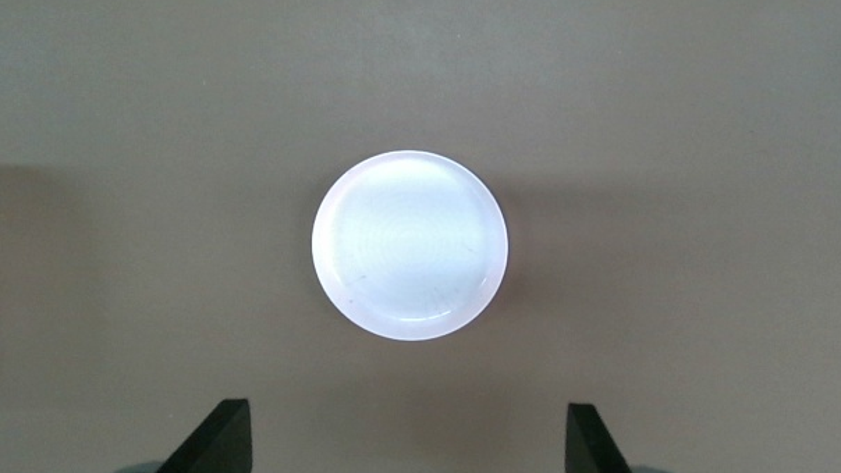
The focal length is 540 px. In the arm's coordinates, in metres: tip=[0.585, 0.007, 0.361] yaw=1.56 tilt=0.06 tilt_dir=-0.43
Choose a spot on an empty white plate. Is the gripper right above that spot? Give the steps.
Empty white plate: at (408, 245)
Where the gripper would land: (443, 219)
Error right in the image ≈ -0.034 m
Error up in the image ≈ -0.026 m
Image right, in the arm's axes = (cos(yaw), sin(yaw)) = (cos(1.56), sin(1.56)) = (0.011, 1.000)
Image up, in the arm's axes = (-sin(yaw), cos(yaw)) = (-1.000, 0.011)
Move = error right × image right + error up × image up = -0.034 × (0.011, 1.000) + (-0.026) × (-1.000, 0.011) = (0.026, -0.034) m
Goal = tip + move = (0.585, 0.007) + (0.026, -0.034) = (0.611, -0.027) m
Distance to move = √(0.026² + (-0.034)²) = 0.043 m
Lined up (within 0.02 m)? 0.043 ≥ 0.02, so no
